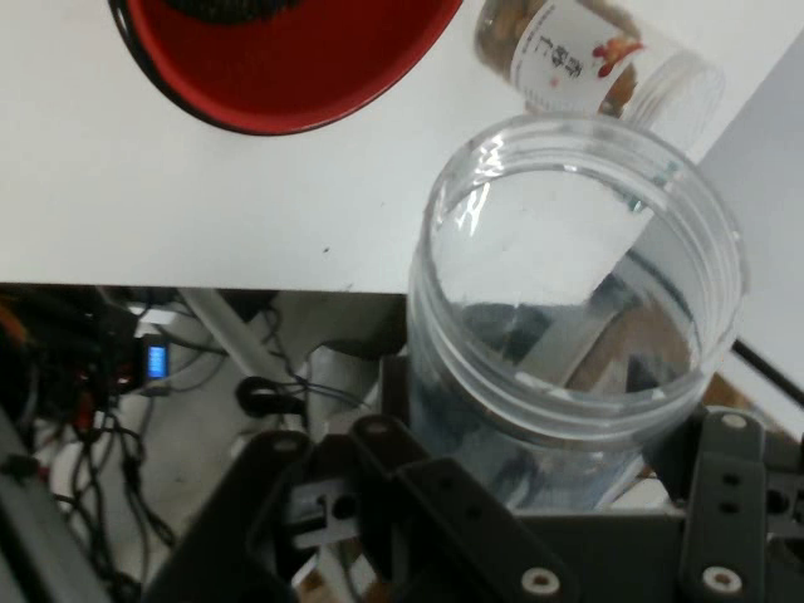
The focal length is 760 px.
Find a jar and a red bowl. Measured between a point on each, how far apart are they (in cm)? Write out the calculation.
Jar: at (575, 55), depth ≈ 38.0 cm
Red bowl: at (289, 72), depth ≈ 29.3 cm
Gap in the image plane ≈ 13.4 cm
Depth gap = 38.0 - 29.3 = 8.7 cm
Distance = √(gap in the image plane² + depth gap²) = √(13.4² + 8.7²) = 16.0 cm
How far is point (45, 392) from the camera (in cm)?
66.1
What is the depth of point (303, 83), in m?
0.293
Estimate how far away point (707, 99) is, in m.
0.381
